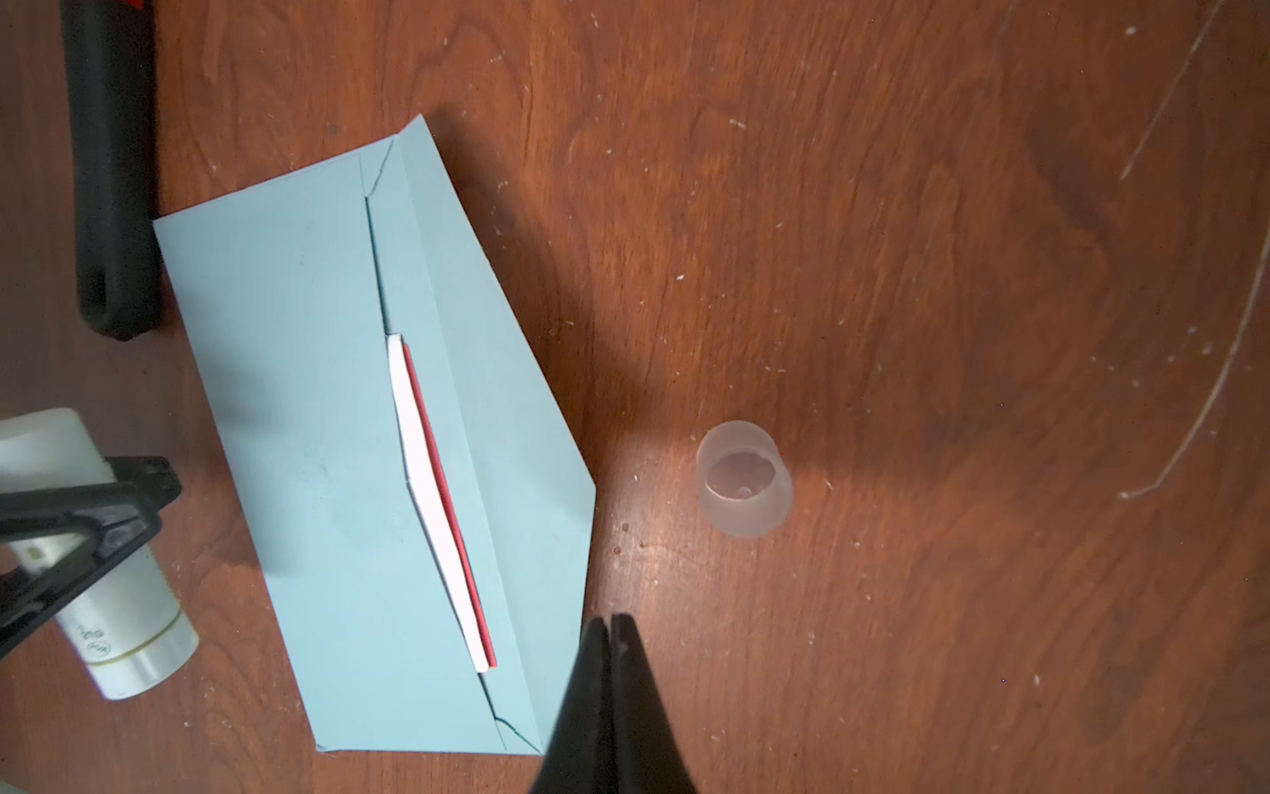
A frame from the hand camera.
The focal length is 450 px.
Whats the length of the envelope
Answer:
~223 mm
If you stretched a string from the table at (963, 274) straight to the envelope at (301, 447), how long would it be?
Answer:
~232 mm
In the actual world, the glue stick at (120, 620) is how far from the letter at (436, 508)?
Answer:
~101 mm
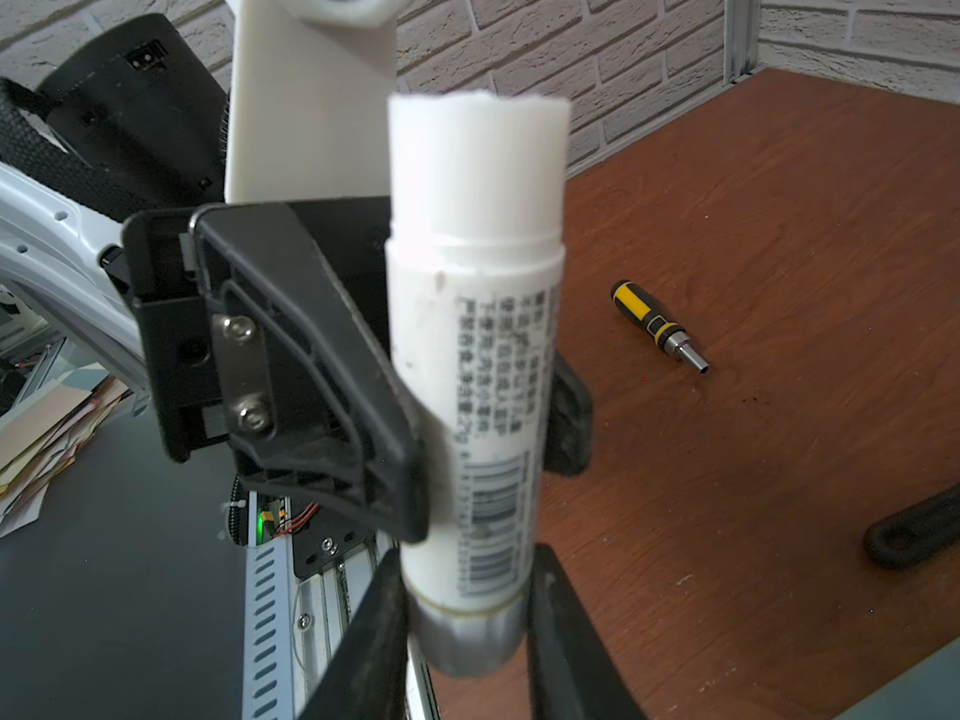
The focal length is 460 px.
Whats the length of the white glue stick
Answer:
~85 mm
